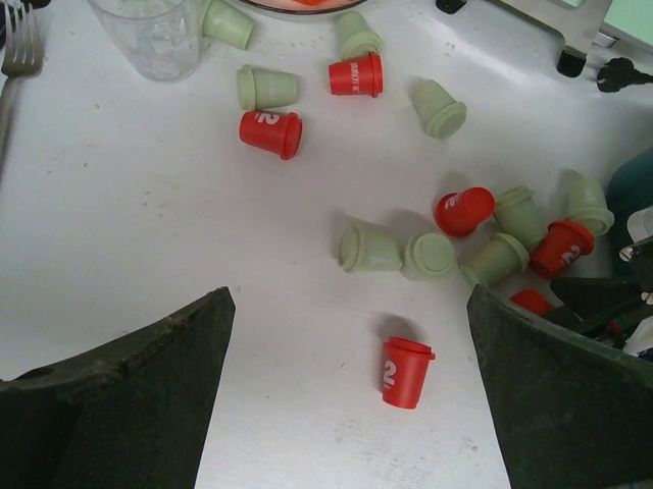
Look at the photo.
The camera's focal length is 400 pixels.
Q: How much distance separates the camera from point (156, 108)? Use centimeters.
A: 31.7 cm
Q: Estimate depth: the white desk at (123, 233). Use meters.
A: 0.290 m
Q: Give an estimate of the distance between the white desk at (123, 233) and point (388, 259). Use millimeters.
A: 192 mm
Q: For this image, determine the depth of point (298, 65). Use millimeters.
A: 344 mm
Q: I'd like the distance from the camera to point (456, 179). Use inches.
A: 13.3 in
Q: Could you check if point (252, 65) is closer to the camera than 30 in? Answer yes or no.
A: yes
